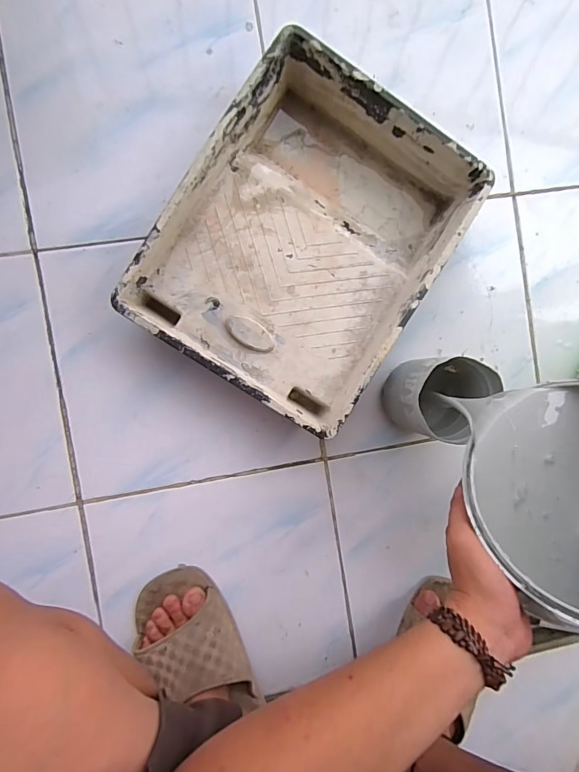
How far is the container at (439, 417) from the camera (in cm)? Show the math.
Opposite edges: (380, 390), (503, 390)
Physical span ~ 13.9 cm
Span in pixels = 503 - 380 = 123 px
Focal length ~ 410 px
Depth = focal length * physical span / span in pixels = 410 * 13.9 / 123 = 46.3 cm
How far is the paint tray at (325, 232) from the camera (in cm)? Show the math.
Opposite edges: (395, 95), (217, 375)
Physical span ~ 38.3 cm
Span in pixels = sqrt((395 - 217)**2 + (375 - 95)**2) = 332 px
Depth = focal length * physical span / span in pixels = 410 * 38.3 / 332 = 47.3 cm
